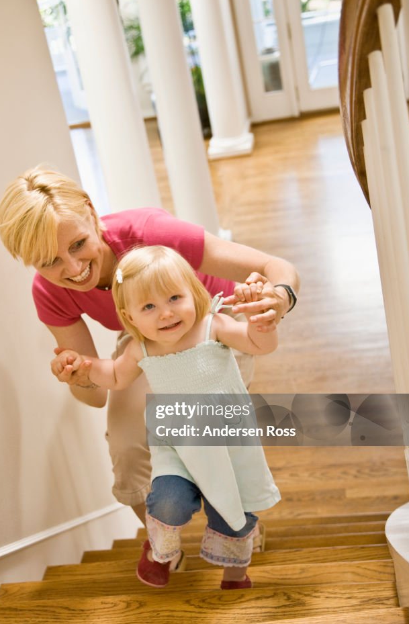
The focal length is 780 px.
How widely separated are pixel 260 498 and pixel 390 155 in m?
1.04

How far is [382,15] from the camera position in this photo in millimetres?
1272

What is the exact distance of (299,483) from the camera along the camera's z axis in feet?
12.0

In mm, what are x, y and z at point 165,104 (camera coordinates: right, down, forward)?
(-260, -1387, 5228)

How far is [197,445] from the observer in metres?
1.98

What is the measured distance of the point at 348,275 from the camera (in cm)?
537

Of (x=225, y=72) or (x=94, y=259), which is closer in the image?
(x=94, y=259)

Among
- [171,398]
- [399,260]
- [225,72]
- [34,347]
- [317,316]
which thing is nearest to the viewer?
[399,260]

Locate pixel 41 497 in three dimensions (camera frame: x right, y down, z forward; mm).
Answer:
(-553, 631, 2671)

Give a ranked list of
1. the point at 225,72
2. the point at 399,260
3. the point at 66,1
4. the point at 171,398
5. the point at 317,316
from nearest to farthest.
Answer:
the point at 399,260
the point at 171,398
the point at 66,1
the point at 317,316
the point at 225,72

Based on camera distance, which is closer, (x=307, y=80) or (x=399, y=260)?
(x=399, y=260)

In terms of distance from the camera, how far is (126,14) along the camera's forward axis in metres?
9.02

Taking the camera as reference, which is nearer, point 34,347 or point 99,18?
point 34,347

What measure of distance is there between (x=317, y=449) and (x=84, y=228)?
2251 millimetres

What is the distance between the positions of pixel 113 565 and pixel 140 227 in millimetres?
1097

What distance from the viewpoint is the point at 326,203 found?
656cm

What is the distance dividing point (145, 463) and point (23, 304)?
0.66m

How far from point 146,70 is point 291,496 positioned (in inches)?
263

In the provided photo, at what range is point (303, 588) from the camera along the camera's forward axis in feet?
6.35

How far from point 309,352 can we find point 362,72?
3.32 meters

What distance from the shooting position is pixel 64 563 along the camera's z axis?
2822mm

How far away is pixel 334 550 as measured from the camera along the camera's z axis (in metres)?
2.37

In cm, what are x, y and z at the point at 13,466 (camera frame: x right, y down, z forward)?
(-60, 49, 249)
